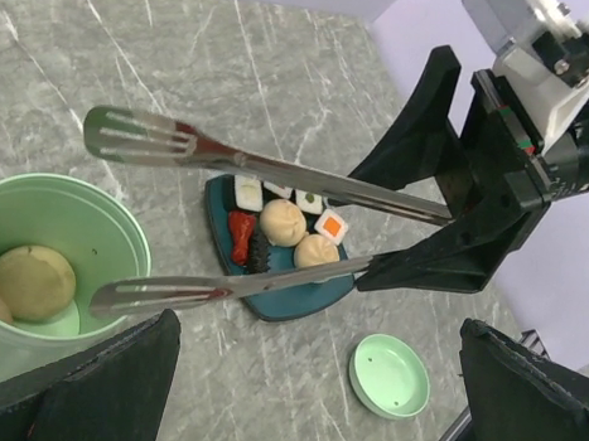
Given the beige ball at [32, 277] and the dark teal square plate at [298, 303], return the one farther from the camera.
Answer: Of the beige ball at [32, 277] and the dark teal square plate at [298, 303], the more distant from the viewpoint is the dark teal square plate.
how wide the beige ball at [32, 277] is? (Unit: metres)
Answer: In reality, the beige ball at [32, 277] is 0.054 metres wide.
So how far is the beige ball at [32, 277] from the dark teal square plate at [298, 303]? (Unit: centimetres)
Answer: The estimated distance from the dark teal square plate at [298, 303] to the beige ball at [32, 277] is 28.2 centimetres.
